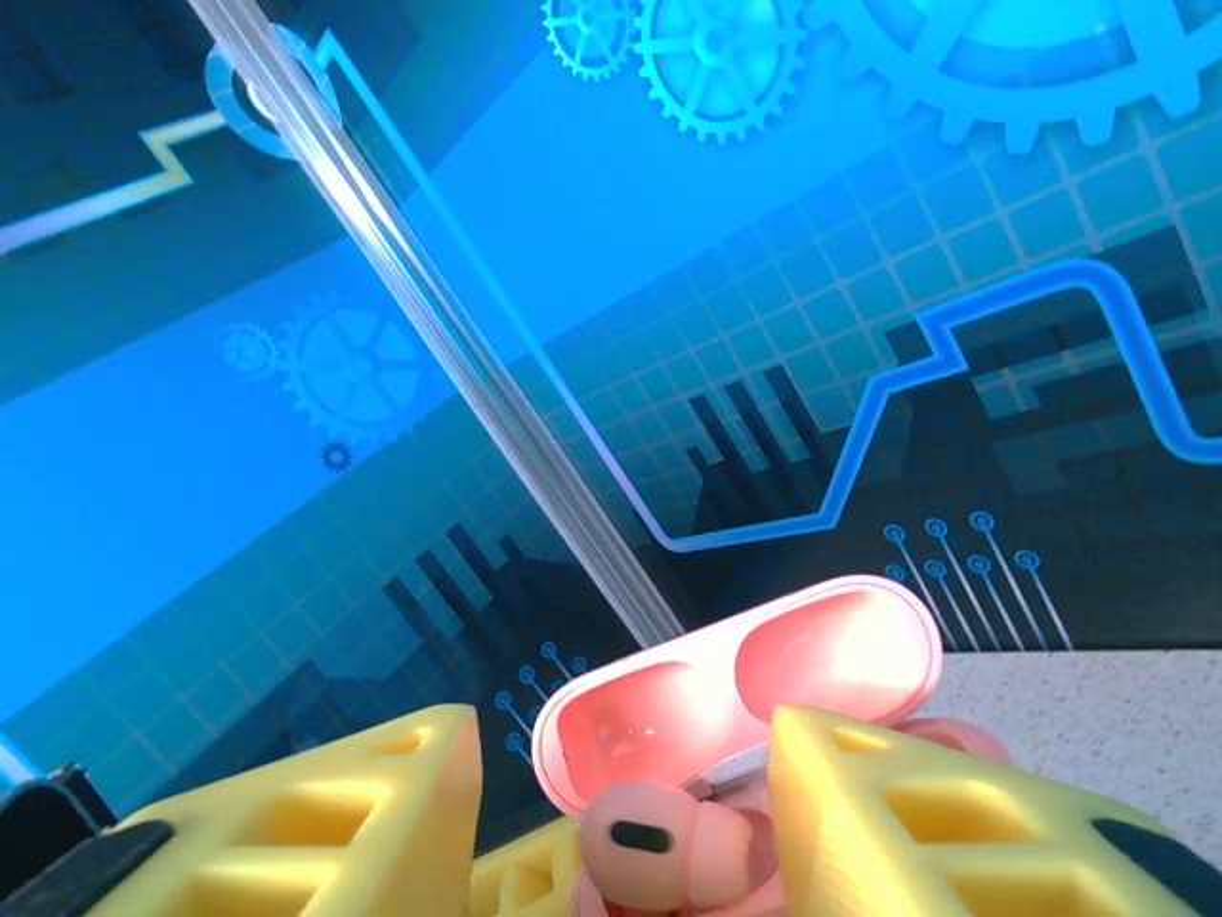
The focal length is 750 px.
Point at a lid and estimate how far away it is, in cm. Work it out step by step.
Pixel: (850, 644)
Edge pixels: (532, 749), (935, 630)
Span in the image = sqrt((935 - 532)^2 + (749 - 630)^2) = 420 px
Actual span ≈ 6.0 cm
Depth = focal length * actual span / span in the image = 750 * 6.0 / 420 = 10.7 cm
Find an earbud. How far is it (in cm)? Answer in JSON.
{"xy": [663, 851], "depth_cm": 9.8}
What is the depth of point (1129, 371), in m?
0.447
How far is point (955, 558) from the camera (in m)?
0.595
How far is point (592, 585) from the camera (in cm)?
86.3
